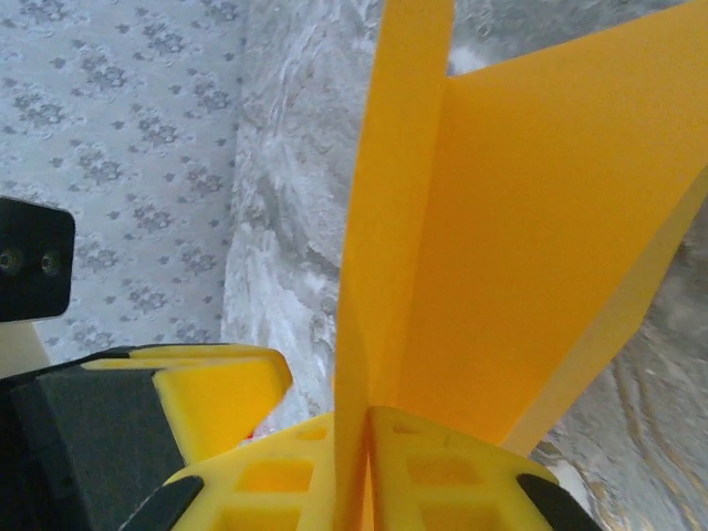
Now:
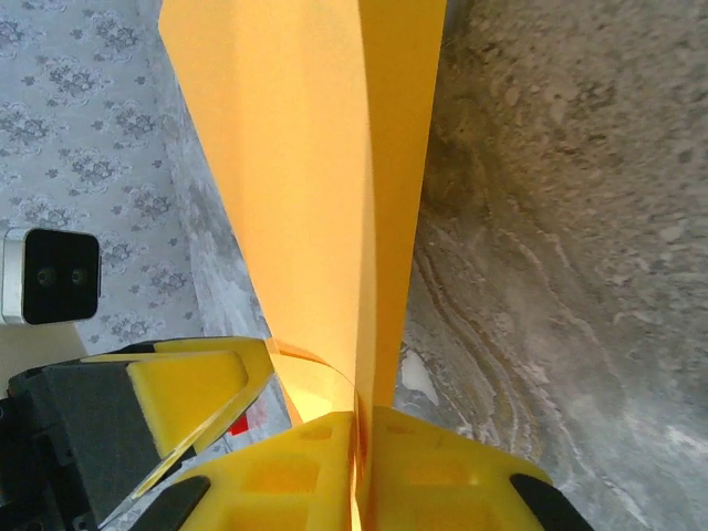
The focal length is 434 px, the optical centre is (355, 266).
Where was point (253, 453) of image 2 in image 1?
on the gripper
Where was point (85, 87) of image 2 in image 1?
[174, 49]
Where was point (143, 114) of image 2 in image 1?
[221, 90]
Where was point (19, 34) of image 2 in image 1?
out of view
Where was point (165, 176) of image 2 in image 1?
[225, 156]
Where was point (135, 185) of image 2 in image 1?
[194, 157]
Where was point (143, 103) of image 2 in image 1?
[224, 79]
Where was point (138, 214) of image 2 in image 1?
[189, 186]
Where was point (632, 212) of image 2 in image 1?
out of view
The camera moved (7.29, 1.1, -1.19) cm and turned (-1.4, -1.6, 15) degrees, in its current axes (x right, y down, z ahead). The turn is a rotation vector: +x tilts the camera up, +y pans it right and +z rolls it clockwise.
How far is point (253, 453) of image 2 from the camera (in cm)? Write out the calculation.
In image 1: it moves with the camera, so can't triangulate
Estimated depth ≈ 7.1 cm
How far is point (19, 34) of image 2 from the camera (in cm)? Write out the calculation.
In image 1: out of view, so can't triangulate
Estimated depth ≈ 52.6 cm
